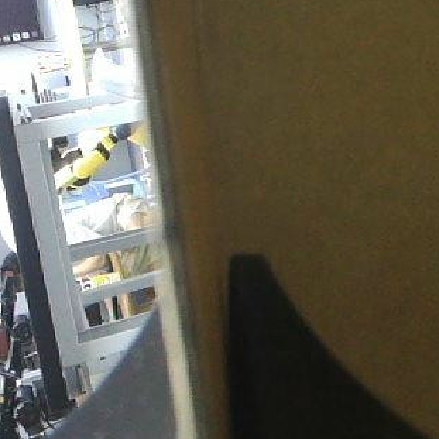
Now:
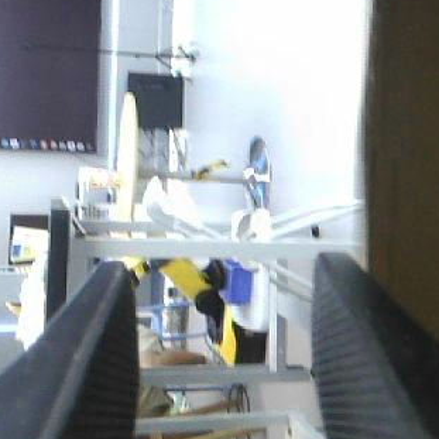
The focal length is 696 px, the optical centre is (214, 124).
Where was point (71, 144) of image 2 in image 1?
[15, 34]
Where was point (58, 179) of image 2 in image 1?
[11, 72]
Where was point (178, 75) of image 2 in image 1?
out of view
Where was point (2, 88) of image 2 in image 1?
out of view
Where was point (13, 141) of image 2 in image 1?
out of view
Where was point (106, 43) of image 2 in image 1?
out of view
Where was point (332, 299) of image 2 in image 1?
on the gripper
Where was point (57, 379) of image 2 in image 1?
on the gripper
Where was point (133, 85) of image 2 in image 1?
out of view
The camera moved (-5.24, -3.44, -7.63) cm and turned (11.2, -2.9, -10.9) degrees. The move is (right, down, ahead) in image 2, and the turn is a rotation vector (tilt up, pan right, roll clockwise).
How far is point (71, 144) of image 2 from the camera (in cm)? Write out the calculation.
In image 1: (15, 34)
Lens distortion: small
With the camera's turn undone = (15, 34) rotated by (-11.2, 2.9, 10.9) degrees = (62, 138)
Shift in x = 62 - 71 = -9 px, too small to triangulate
Estimated depth: about 576.0 cm
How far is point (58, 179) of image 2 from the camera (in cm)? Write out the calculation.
In image 1: (11, 72)
Lens distortion: small
With the camera's turn undone = (11, 72) rotated by (-11.2, 2.9, 10.9) degrees = (49, 174)
Shift in x = 49 - 58 = -9 px, too small to triangulate
Estimated depth: about 573.5 cm
